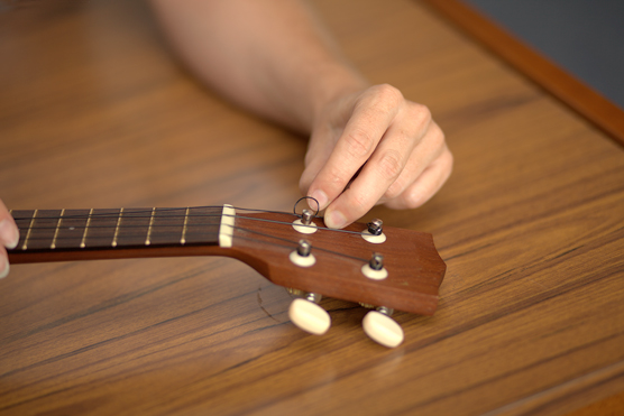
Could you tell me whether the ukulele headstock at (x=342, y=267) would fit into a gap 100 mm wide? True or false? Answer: true
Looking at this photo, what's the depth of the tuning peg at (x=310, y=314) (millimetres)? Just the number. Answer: 435
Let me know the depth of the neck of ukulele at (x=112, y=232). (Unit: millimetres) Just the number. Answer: 455
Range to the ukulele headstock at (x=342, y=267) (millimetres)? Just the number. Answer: 450
